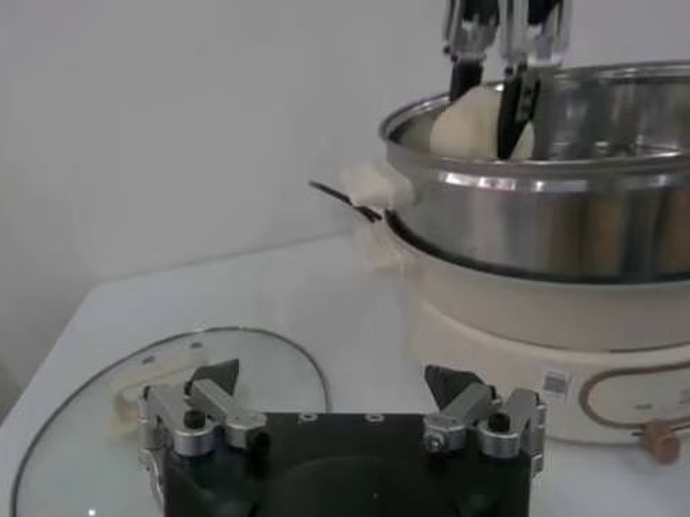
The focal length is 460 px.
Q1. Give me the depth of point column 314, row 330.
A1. about 0.514 metres

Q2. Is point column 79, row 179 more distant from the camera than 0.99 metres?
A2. no

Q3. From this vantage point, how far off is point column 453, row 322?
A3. about 0.360 metres

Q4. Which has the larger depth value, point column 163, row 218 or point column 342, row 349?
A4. point column 163, row 218

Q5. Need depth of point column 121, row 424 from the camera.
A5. about 0.373 metres

